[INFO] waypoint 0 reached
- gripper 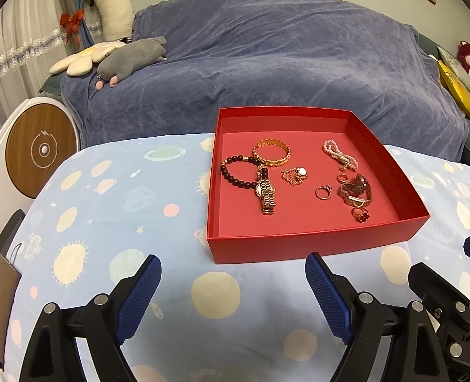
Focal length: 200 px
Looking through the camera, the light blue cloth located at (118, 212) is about 24.2 cm away.
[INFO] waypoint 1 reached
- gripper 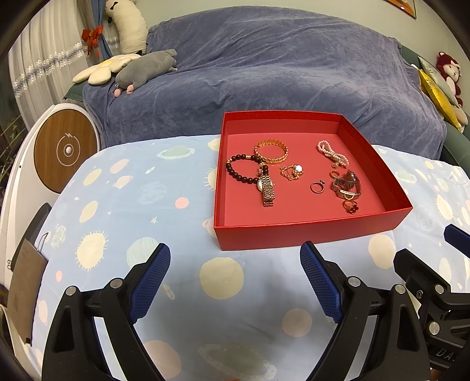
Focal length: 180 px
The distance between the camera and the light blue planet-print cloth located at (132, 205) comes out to 24.5 cm.
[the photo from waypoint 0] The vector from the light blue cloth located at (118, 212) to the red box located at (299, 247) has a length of 22.7 cm.
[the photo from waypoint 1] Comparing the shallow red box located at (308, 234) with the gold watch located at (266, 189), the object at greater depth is the gold watch.
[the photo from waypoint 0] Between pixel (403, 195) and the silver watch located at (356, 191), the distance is 6.8 cm.
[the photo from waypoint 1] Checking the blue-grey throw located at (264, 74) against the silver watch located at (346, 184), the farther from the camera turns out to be the blue-grey throw.
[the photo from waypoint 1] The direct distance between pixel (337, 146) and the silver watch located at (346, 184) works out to 12.1 cm.
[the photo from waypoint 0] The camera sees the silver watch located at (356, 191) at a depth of 22.6 cm.
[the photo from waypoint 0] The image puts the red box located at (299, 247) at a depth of 16.6 cm.
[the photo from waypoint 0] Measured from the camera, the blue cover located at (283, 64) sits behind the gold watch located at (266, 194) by 48.6 cm.
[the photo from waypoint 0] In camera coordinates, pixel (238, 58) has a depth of 85.6 cm.
